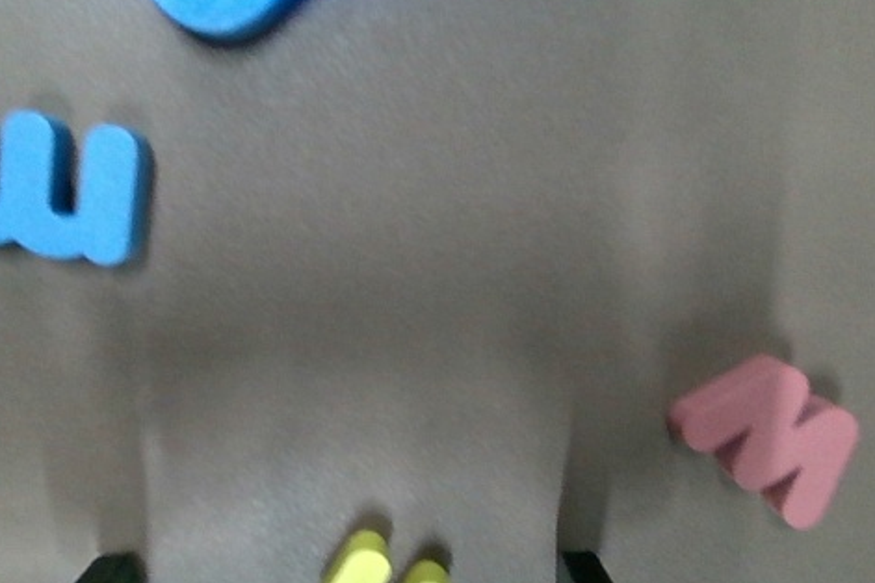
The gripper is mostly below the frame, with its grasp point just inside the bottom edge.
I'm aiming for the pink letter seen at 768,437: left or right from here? right
